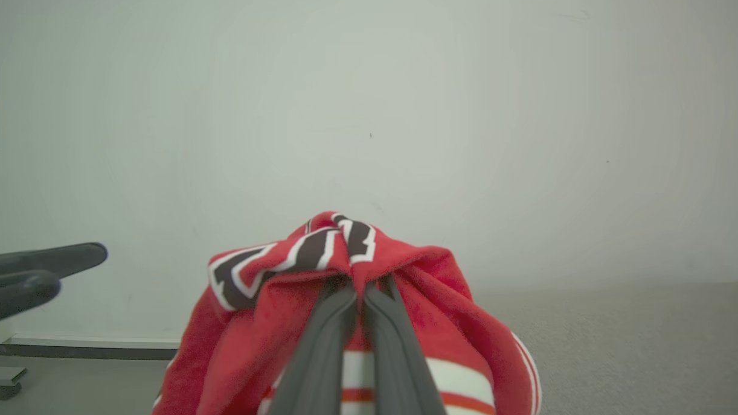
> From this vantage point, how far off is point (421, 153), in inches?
26.0 inches
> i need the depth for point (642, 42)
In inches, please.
24.5 inches
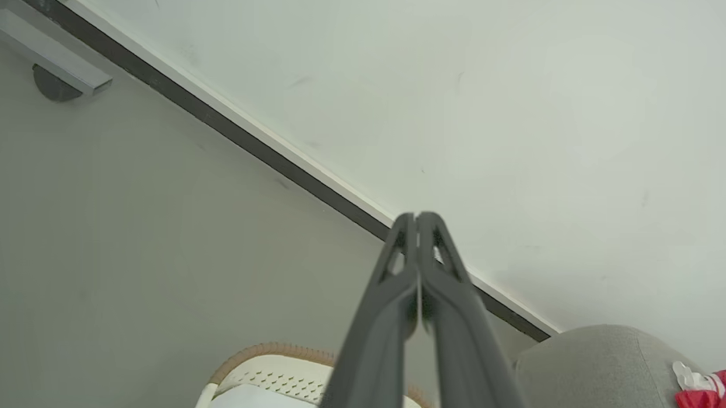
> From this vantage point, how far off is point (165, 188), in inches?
24.8 inches
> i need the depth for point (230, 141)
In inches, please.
30.0 inches
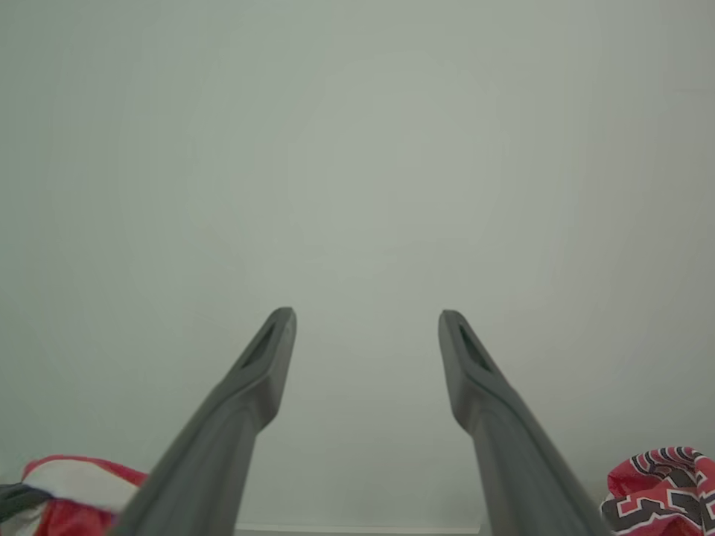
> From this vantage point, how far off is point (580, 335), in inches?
23.3 inches
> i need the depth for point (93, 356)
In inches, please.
27.7 inches
